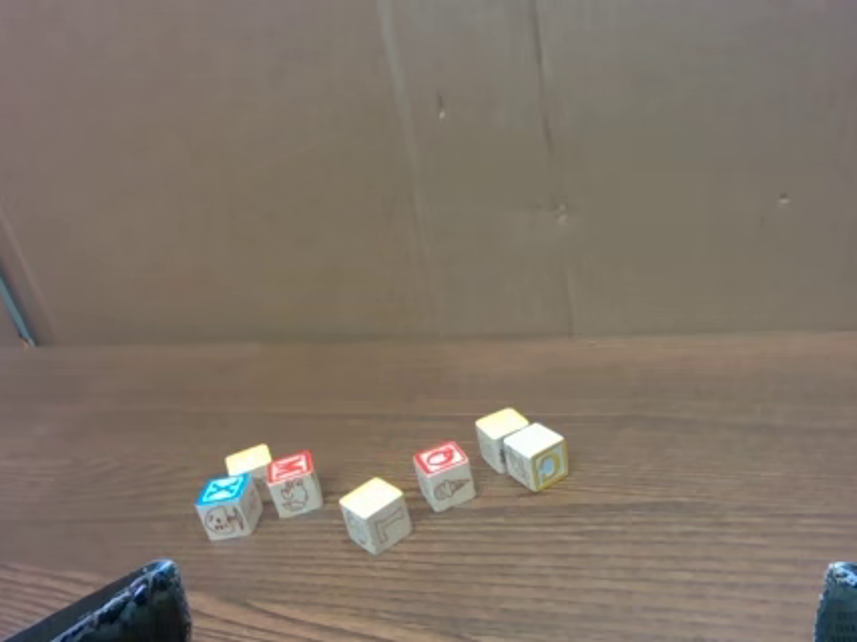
forward gap from fingertips along the tool axis to the whitish block located at (536, 444):
0.292 m
the numeral cube located at (292, 472) forward offset from the gripper tips along the tool axis:
0.296 m
the numeral cube located at (292, 472) left or right of hand:
left
the whitish block located at (536, 444) lateral offset from jaws:
right 0.023 m
